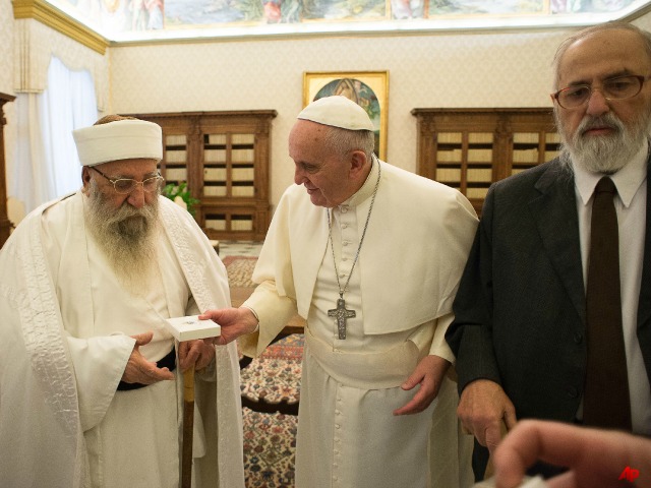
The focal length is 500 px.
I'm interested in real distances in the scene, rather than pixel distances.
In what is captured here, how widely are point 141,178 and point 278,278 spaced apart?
0.70 m

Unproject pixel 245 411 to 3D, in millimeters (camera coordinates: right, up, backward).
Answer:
(-617, -1292, -3895)

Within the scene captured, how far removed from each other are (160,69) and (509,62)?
25.5 ft

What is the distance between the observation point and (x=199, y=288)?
2.15 metres

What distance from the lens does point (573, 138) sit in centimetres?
138

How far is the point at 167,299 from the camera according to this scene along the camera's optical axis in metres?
2.08

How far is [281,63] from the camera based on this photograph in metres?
11.3

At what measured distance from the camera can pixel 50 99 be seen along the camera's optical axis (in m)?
9.38

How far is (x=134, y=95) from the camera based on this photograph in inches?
463

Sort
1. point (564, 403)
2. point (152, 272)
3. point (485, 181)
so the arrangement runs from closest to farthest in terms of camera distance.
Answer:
1. point (564, 403)
2. point (152, 272)
3. point (485, 181)

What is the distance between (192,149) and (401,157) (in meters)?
4.64

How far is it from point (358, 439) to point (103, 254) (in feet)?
4.04

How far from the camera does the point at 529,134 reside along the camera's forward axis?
34.6ft

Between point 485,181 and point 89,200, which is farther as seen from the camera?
point 485,181

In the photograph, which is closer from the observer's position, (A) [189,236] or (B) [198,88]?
(A) [189,236]

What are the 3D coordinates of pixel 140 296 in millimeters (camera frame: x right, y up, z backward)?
(-738, -209, -2016)

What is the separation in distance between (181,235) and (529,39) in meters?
10.6

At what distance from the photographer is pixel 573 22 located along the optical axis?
10.6 metres

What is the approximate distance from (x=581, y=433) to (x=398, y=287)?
124cm

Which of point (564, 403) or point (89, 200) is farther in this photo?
point (89, 200)

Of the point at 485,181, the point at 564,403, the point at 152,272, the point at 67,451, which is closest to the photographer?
the point at 564,403

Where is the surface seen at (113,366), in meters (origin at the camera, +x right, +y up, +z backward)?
(-0.75, -0.43, -1.79)

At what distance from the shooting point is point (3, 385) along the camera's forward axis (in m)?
1.79
